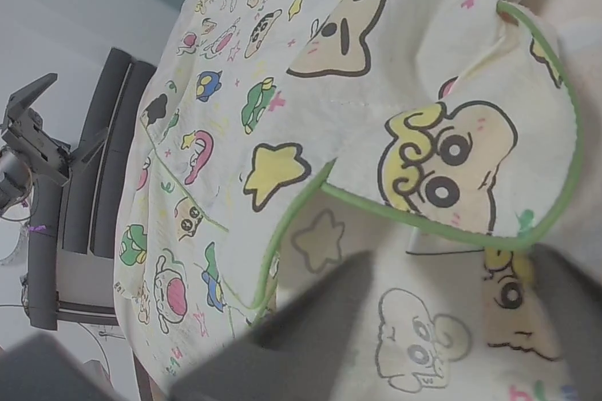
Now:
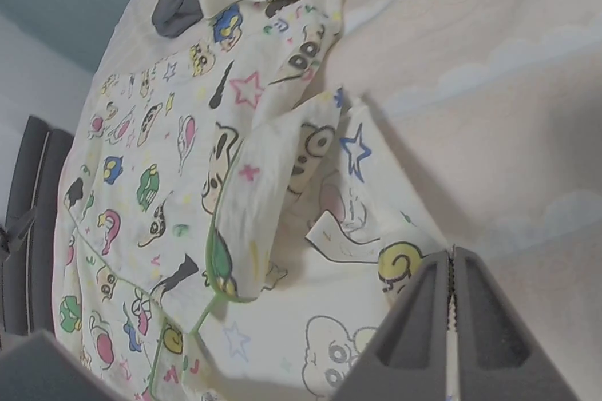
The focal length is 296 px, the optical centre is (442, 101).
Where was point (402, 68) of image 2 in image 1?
out of view
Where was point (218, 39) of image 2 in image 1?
out of view
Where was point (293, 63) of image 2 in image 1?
out of view
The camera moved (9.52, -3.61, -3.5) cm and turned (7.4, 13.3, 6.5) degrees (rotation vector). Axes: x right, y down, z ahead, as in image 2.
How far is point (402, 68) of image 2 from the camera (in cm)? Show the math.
In image 1: out of view, so can't triangulate
Estimated depth ≈ 15.9 cm
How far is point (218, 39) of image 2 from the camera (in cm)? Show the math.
In image 1: out of view, so can't triangulate
Estimated depth ≈ 23.6 cm
